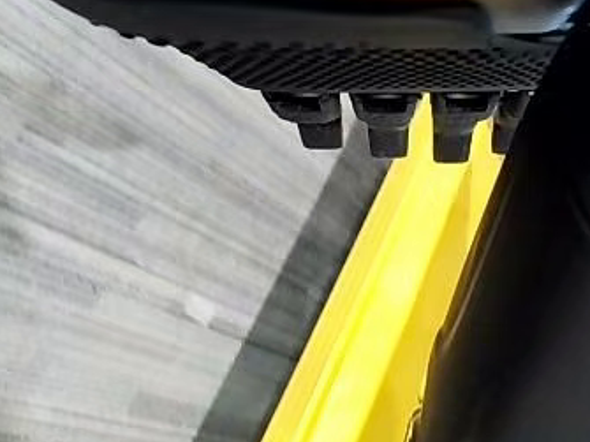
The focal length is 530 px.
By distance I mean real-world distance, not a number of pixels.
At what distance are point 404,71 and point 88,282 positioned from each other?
0.624m

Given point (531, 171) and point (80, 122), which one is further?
point (80, 122)

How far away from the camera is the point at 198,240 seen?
28.60 inches

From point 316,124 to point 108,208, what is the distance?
528 mm

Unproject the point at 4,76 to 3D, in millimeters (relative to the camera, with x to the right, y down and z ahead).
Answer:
(-272, -142, 596)

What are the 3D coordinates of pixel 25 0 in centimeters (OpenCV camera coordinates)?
(-25.6, -21.8, 59.6)

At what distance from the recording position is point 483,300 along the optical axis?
68 millimetres

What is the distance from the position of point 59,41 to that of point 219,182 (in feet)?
0.747

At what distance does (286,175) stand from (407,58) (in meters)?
0.706

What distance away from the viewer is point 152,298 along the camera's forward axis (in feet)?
2.304

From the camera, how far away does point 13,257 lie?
2.039 feet

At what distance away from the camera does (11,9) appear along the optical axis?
23.23 inches

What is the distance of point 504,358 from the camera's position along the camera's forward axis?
0.065 m

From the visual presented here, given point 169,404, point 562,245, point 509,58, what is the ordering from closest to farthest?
point 562,245 → point 509,58 → point 169,404

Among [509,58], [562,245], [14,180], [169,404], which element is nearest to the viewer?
[562,245]

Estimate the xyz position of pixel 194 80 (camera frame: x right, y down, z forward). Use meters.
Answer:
(-0.117, -0.173, 0.696)

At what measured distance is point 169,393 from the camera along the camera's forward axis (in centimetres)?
73.2

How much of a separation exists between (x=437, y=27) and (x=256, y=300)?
0.737 m

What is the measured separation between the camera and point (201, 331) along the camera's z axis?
0.743 meters

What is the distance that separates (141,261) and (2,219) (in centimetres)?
14.1

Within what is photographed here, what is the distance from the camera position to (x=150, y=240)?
27.33 inches

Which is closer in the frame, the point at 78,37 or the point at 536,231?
the point at 536,231

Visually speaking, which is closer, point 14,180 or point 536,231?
point 536,231
